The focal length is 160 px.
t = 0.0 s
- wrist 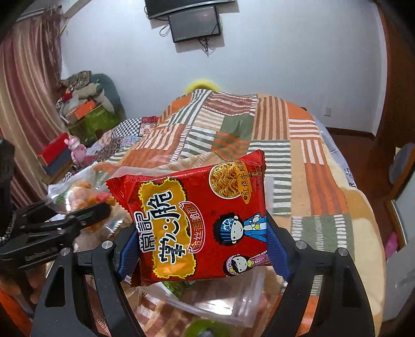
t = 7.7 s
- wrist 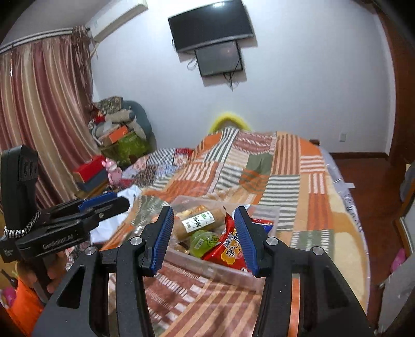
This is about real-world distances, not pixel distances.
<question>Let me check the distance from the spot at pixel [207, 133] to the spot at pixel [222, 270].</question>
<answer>1.559 m</answer>
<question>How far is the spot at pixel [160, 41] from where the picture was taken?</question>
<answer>1.189 m</answer>
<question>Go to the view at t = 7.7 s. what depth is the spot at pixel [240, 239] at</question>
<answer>0.092 m</answer>
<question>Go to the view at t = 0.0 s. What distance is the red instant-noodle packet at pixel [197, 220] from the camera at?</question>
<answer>0.090 m</answer>
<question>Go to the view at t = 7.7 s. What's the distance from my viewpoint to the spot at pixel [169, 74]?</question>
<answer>1.391 m</answer>
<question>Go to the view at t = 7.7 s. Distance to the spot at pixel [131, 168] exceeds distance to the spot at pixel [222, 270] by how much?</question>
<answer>1.018 m</answer>
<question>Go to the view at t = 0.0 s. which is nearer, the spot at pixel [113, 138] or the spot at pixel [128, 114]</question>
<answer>the spot at pixel [113, 138]</answer>
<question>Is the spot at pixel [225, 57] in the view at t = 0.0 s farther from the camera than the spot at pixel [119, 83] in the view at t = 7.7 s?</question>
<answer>no</answer>
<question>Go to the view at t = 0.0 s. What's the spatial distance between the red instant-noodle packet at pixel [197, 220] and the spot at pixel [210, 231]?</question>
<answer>0.010 m</answer>
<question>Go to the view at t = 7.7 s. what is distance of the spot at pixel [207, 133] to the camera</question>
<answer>1.663 m</answer>
